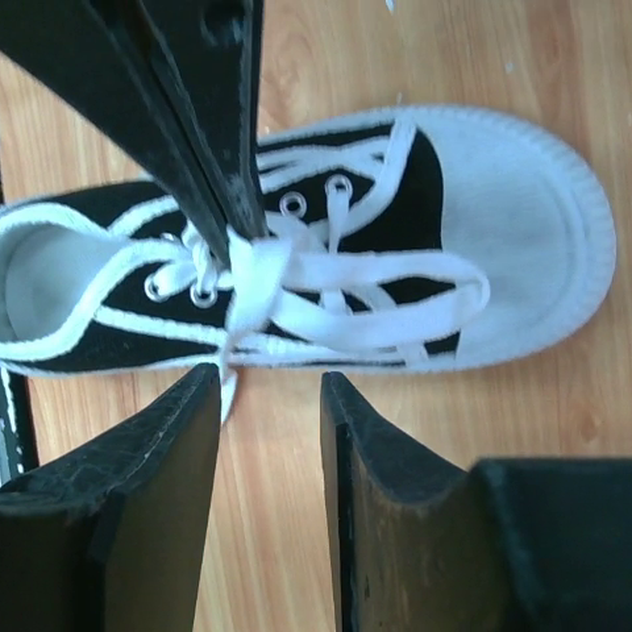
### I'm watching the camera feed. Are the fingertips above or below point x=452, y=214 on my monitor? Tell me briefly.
In the 2D image, the fingertips are below point x=452, y=214.

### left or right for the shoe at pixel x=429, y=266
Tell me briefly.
The shoe at pixel x=429, y=266 lies to the gripper's right.

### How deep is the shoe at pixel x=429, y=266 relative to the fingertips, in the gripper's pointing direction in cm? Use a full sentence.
The along-axis distance from the fingertips to the shoe at pixel x=429, y=266 works out to 3.0 centimetres.

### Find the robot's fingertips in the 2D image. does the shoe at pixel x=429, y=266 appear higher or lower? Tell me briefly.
In the 2D image, the shoe at pixel x=429, y=266 appears higher than the robot's fingertips.

